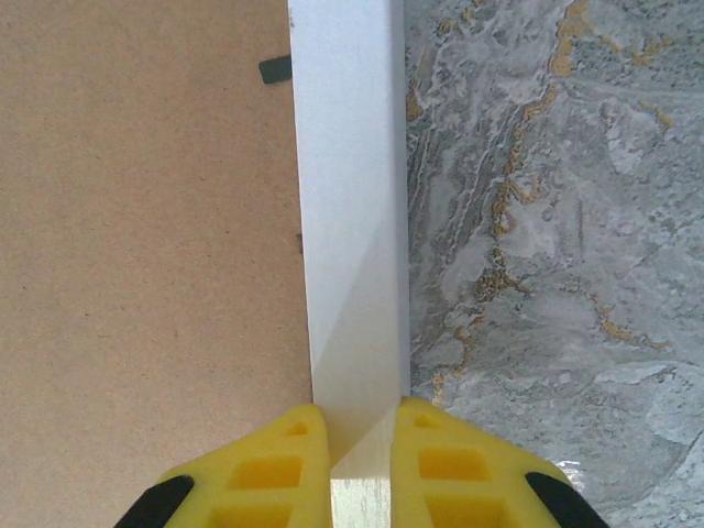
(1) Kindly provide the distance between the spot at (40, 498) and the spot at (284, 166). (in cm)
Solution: They're about 14.7 cm apart.
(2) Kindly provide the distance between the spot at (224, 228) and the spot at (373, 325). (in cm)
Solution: They're about 5.1 cm apart.
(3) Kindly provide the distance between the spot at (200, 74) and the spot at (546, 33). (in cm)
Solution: They're about 8.0 cm apart.
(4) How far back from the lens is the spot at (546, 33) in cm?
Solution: It's about 8.9 cm away.
